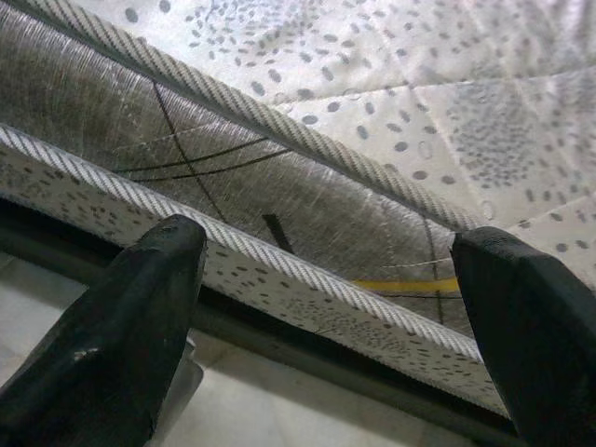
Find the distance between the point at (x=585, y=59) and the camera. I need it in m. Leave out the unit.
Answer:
0.312
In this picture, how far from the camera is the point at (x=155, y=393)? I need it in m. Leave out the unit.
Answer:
0.072
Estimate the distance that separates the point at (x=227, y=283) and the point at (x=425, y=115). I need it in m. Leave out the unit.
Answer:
0.170
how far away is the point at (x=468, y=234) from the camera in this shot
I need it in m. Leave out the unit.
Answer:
0.096
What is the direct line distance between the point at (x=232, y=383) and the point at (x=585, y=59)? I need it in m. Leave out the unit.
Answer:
0.531
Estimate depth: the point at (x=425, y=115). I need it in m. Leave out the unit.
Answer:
0.216
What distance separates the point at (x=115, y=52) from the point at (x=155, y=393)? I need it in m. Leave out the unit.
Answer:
0.147
